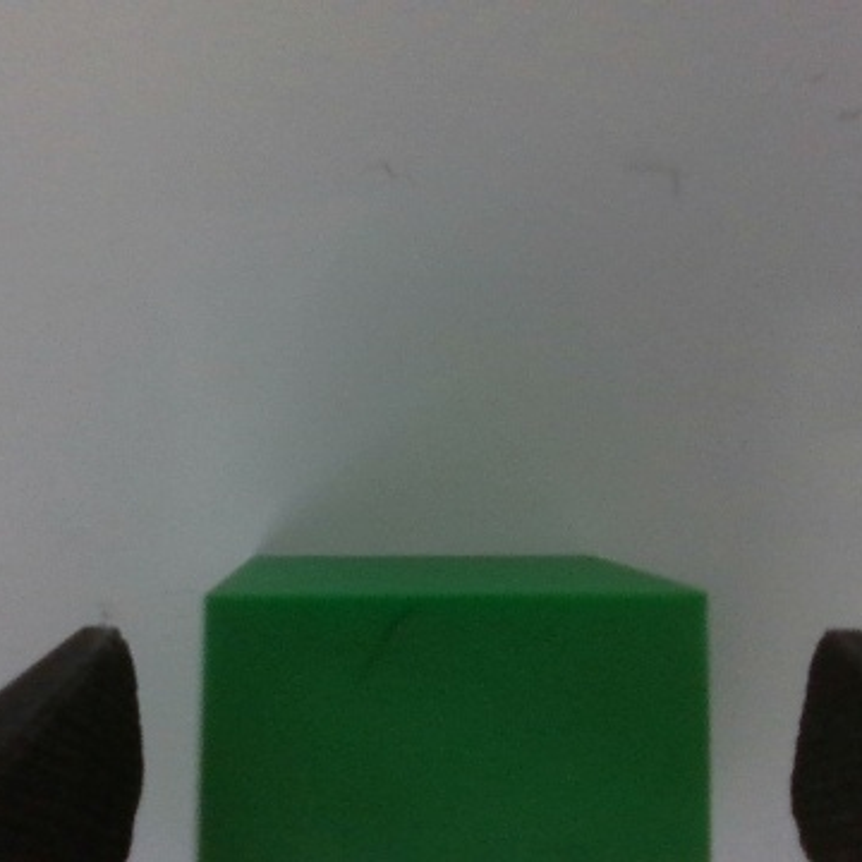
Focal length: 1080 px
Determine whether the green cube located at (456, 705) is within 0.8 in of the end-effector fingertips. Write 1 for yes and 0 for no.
1

